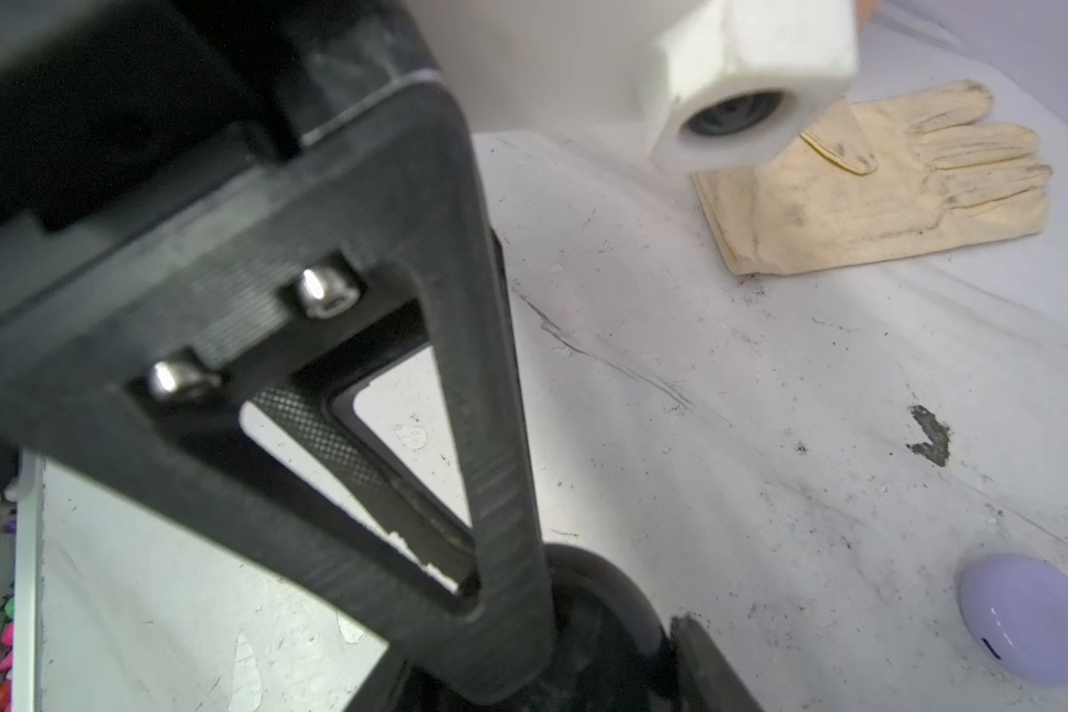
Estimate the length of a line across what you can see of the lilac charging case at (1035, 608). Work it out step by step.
Real size ≈ 4.9 cm
Edge pixels: (995, 660), (1063, 573)
Size in the image = √((1063 − 995)² + (660 − 573)²) = 110 px
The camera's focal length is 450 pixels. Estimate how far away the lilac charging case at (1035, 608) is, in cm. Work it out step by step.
Distance from the camera = focal length × real size / size in the image = 450 × 4.9 / 110 = 20.0 cm
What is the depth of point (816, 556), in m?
0.22
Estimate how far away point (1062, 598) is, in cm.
19.5
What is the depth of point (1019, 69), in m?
0.38
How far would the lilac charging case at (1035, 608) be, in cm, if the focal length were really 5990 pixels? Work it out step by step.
Distance from the camera = focal length × real size / size in the image = 5990 × 4.9 / 110 = 266.8 cm
